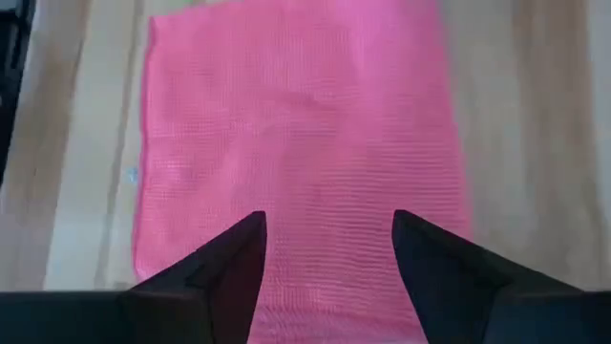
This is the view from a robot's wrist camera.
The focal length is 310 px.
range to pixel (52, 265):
18.4 cm
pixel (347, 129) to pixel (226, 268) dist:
9.9 cm
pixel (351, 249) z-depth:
13.6 cm
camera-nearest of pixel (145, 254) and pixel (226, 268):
Pixel (226, 268)
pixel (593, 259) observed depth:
11.4 cm
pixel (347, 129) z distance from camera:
14.7 cm
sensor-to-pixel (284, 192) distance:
15.1 cm
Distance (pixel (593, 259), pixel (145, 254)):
20.2 cm
